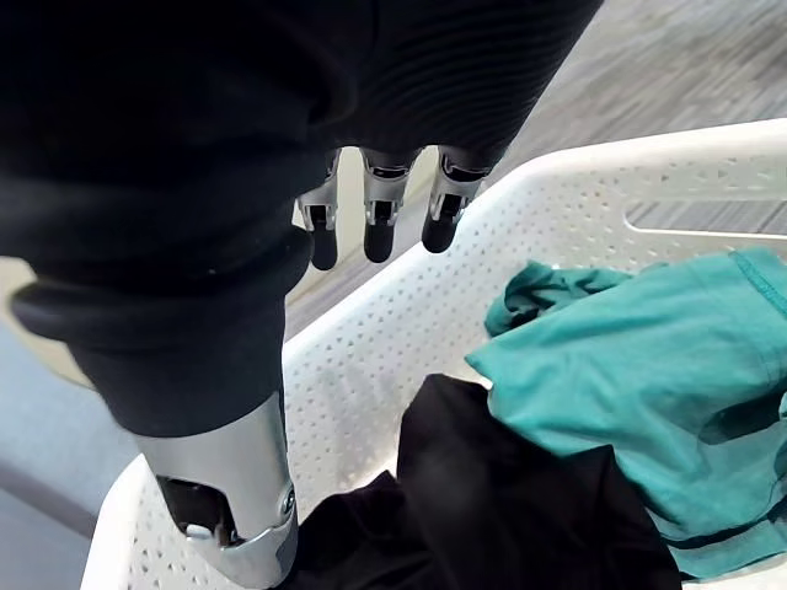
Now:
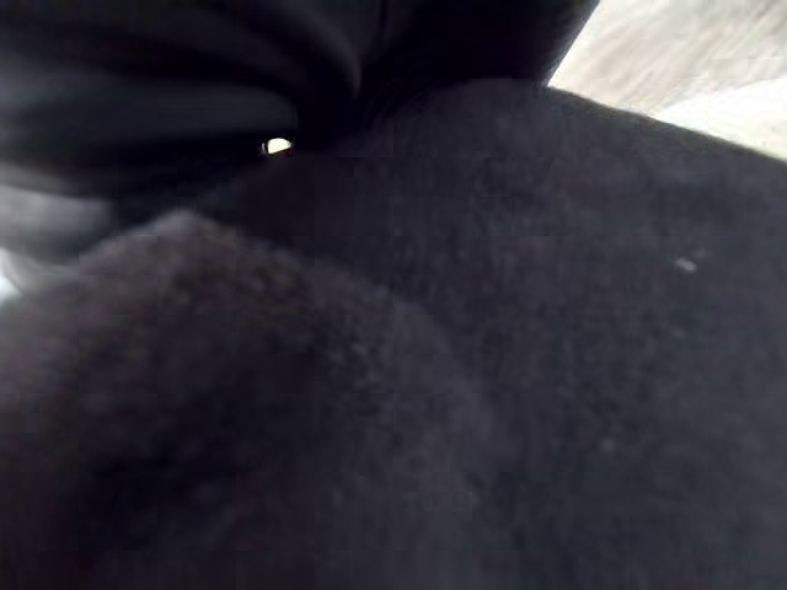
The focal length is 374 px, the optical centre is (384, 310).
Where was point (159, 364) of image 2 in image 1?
on the gripper
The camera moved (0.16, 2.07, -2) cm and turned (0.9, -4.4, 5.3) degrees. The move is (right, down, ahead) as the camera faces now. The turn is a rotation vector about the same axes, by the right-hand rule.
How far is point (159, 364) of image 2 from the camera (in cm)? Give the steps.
Same point in image 1: it moves with the camera, so can't triangulate
Depth by eye ≈ 5.4 cm
